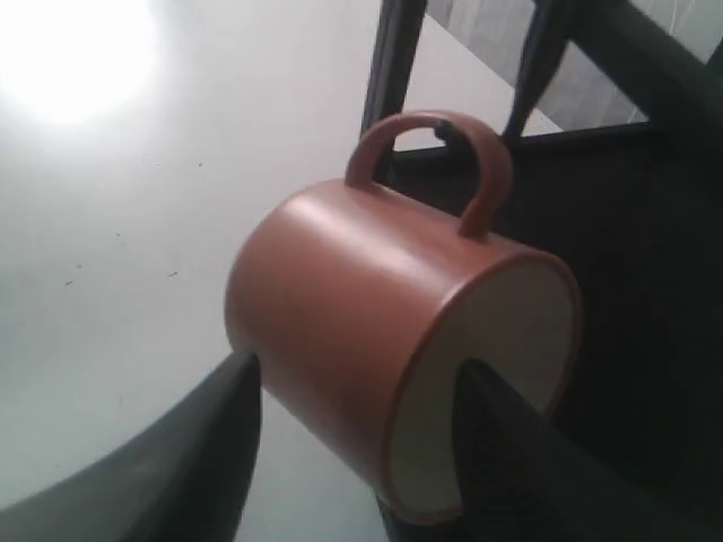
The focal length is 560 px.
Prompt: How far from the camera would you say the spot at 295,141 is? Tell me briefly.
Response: I'd estimate 553 mm.

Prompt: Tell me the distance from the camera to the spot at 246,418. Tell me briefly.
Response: 94 mm from the camera.

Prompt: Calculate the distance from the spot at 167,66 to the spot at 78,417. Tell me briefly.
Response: Somewhere around 410 mm.

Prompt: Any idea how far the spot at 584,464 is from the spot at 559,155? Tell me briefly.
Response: 226 mm

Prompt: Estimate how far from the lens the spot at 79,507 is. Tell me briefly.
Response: Its depth is about 67 mm.

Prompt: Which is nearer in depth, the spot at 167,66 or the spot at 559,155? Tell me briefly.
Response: The spot at 559,155 is in front.

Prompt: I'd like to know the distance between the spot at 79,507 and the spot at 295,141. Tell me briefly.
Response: About 506 mm.

